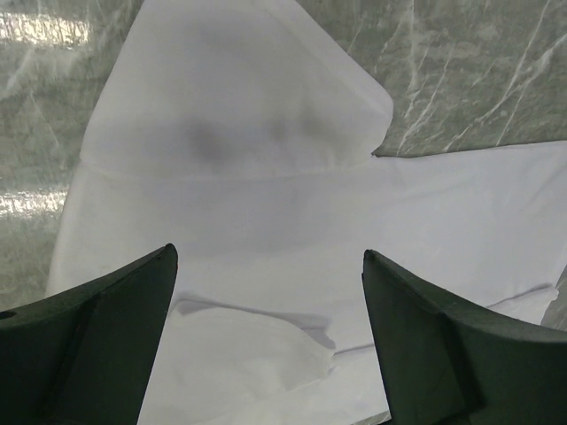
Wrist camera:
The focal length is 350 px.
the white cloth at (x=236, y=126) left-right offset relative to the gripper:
1 in left
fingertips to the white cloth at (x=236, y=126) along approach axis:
4 in
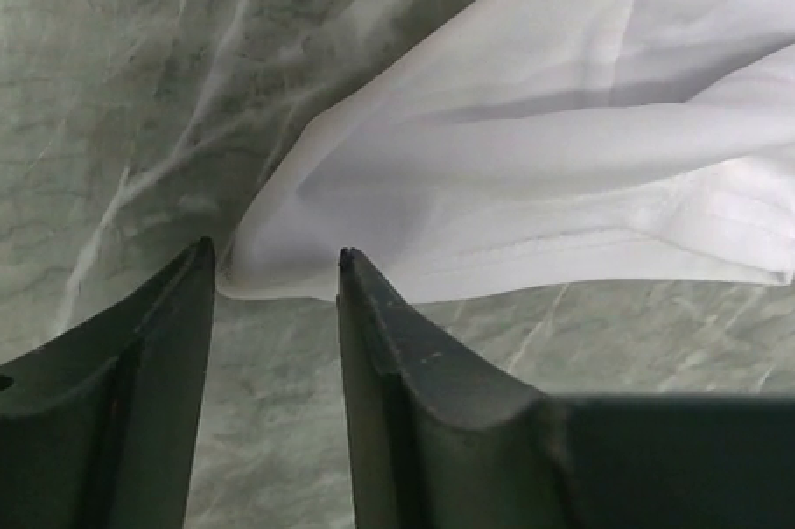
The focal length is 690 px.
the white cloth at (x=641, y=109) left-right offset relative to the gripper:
3 in right
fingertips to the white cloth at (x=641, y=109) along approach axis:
1 in
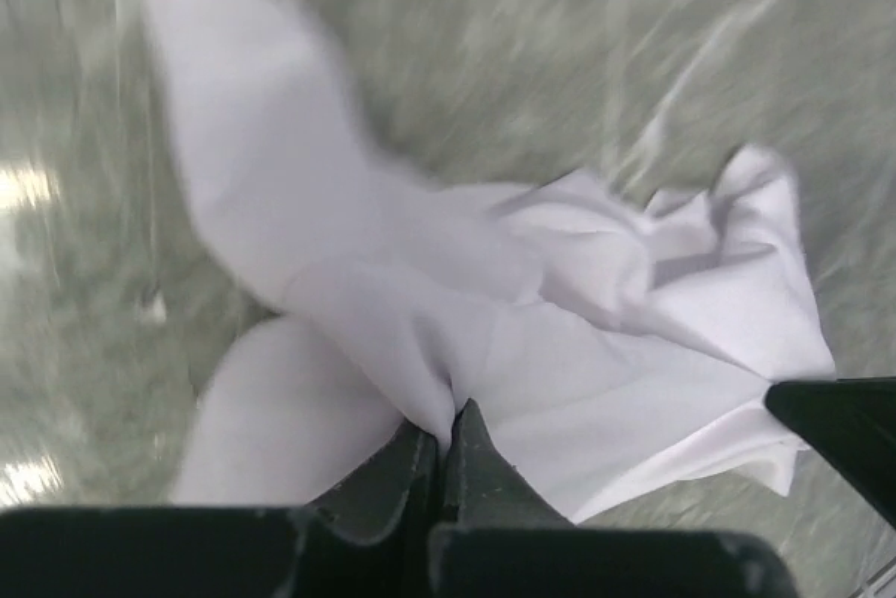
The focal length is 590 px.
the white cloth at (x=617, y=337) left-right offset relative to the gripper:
3 in right
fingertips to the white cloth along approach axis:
3 in
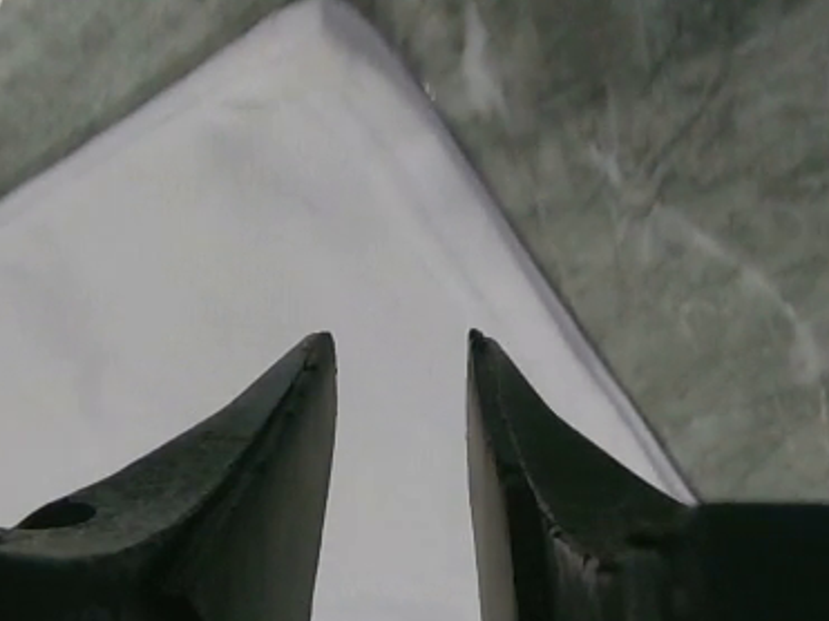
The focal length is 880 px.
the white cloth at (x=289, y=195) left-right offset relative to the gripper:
1 in left
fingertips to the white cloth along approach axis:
2 in
